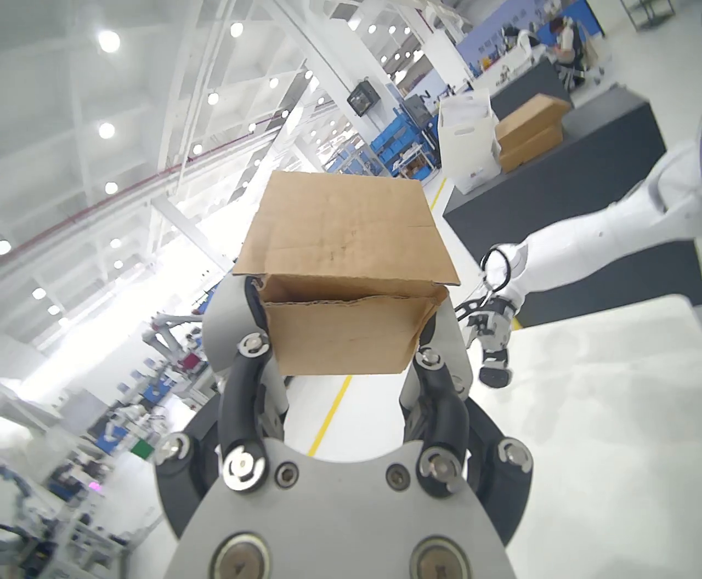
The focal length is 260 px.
the spot at pixel (286, 114) z distance from camera: 7.31 m
the carton at pixel (340, 263) camera depth: 0.09 m
spatial distance the spot at pixel (90, 313) to the carton at pixel (340, 263): 9.30 m
farther from viewpoint the spot at pixel (199, 45) vs the spot at pixel (302, 259): the spot at pixel (199, 45)
further back: the spot at pixel (543, 126) or the spot at pixel (400, 211): the spot at pixel (543, 126)
dist the spot at pixel (543, 126) to the spot at pixel (199, 45): 6.69 m
